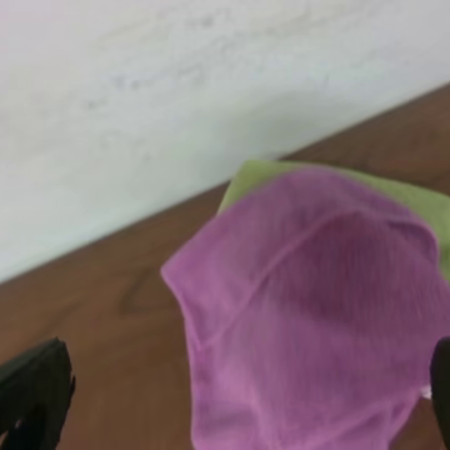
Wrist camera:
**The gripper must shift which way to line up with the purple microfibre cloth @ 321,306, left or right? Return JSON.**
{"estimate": "right"}

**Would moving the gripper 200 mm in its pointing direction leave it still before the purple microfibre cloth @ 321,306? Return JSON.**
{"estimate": false}

